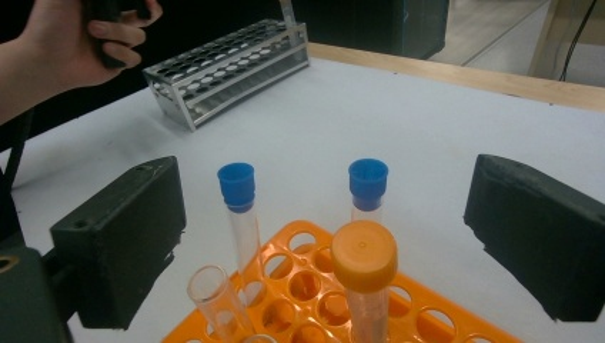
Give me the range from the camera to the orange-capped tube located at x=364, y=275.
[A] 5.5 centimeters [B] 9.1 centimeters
[B]

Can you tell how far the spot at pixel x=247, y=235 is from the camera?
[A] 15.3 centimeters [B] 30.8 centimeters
[A]

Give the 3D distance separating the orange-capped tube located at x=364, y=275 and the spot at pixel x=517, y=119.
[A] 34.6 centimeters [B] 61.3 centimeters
[A]

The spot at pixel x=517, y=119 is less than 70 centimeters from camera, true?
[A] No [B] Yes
[B]

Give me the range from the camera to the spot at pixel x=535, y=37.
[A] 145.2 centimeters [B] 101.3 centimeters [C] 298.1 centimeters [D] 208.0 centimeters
[D]

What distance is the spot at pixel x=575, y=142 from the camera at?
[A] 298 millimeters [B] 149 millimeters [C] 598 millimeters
[A]

